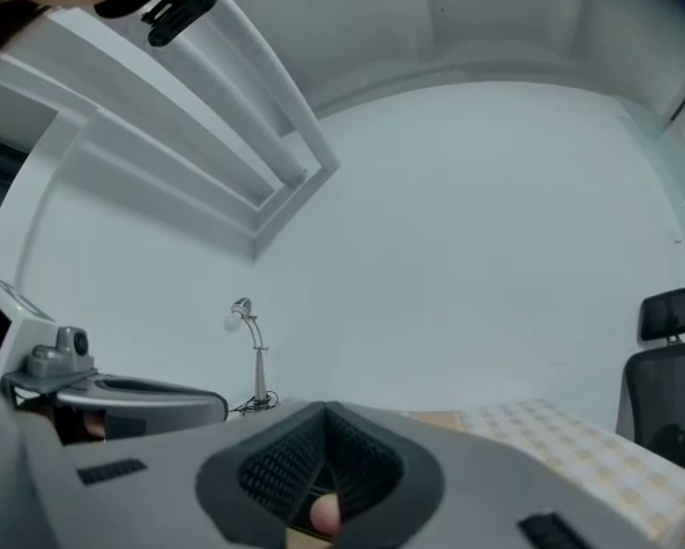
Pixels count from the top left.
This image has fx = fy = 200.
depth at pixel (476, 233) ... 710 mm
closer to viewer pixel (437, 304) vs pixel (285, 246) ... Pixel (437, 304)
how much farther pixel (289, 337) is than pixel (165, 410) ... 782 mm
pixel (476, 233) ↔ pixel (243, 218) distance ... 1131 mm
